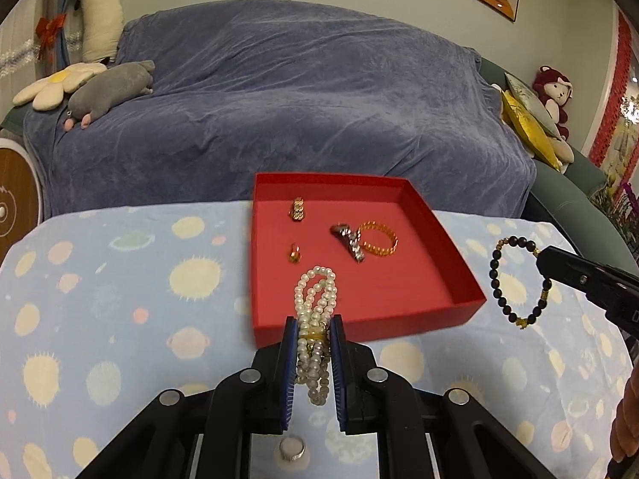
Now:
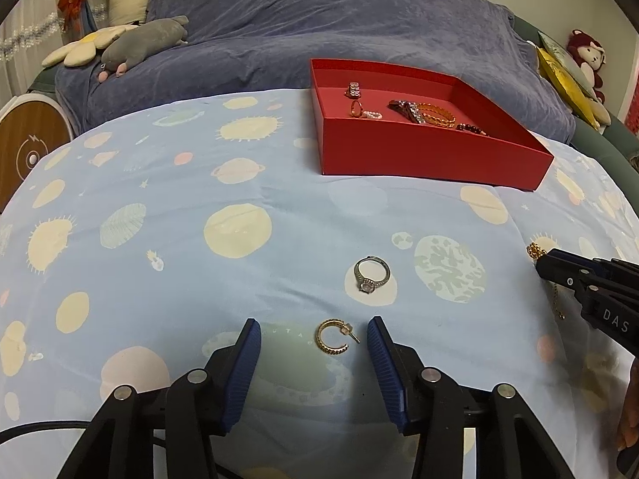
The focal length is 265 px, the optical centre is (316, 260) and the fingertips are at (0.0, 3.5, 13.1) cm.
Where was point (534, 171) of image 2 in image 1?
[464, 314]
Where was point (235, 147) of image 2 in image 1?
[184, 308]
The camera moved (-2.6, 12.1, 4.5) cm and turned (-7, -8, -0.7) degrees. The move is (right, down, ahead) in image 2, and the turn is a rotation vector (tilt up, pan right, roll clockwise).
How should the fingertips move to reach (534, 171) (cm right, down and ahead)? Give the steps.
In image 1: (464, 314)
Lens distortion: too large to triangulate
Depth ≈ 18.6 cm
Right of the camera ≈ 21.9 cm
Down from the camera ≈ -8.9 cm
From the fingertips = (right, down, depth) - fingertips = (21.9, -8.9, 18.6) - (0.0, 3.5, 13.1) = (21.9, -12.4, 5.5) cm
Would closing now pinch that exact spot? no
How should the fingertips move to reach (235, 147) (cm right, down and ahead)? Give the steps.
In image 1: (184, 308)
Lens distortion: too large to triangulate
Depth ≈ 22.2 cm
Right of the camera ≈ -7.5 cm
Down from the camera ≈ -10.5 cm
From the fingertips = (right, down, depth) - fingertips = (-7.5, -10.5, 22.2) - (0.0, 3.5, 13.1) = (-7.5, -14.0, 9.1) cm
Would closing now pinch that exact spot? no
